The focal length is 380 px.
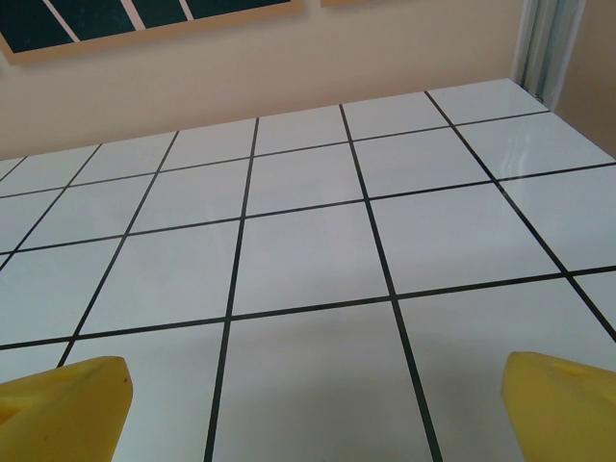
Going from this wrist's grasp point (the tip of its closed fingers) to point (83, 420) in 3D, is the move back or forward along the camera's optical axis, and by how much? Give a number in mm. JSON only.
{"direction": "back", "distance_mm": 17}

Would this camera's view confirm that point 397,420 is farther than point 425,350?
No

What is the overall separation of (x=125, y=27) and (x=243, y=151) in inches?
7.33

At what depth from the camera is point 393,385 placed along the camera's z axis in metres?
0.183

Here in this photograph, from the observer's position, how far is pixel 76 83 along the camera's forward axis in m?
0.435

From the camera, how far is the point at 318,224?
28.5cm

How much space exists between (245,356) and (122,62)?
0.381m

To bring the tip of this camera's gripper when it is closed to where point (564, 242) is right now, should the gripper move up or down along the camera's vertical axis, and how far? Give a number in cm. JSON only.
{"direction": "up", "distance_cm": 3.0}

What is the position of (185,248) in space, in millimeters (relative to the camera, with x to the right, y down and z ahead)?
(-93, 10, 287)

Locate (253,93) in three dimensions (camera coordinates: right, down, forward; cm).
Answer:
(-6.5, -16.9, 45.5)

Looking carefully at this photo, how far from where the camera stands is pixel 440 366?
0.613 ft

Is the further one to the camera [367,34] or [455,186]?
[367,34]

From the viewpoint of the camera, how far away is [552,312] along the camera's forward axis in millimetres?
199

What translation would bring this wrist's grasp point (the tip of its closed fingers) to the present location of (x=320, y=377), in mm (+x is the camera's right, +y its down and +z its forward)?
(4, 38, 99)

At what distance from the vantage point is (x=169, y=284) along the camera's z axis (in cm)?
26.1

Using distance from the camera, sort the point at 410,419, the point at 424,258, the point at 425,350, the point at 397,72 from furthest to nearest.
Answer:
1. the point at 397,72
2. the point at 424,258
3. the point at 425,350
4. the point at 410,419

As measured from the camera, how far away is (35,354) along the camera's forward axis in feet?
0.759

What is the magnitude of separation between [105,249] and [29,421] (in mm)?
266

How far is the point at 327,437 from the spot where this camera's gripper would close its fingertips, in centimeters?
9.5

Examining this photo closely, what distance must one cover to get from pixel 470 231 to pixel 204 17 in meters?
0.349

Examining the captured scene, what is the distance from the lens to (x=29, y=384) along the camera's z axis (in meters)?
0.075

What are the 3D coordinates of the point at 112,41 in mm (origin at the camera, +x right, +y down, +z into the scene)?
(-213, -211, 411)

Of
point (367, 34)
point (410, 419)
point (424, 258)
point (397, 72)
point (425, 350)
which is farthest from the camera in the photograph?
point (397, 72)

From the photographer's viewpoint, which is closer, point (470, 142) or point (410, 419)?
point (410, 419)

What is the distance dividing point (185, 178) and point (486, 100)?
0.322 meters

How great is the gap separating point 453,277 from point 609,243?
9.8 centimetres

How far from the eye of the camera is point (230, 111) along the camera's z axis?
1.531 feet
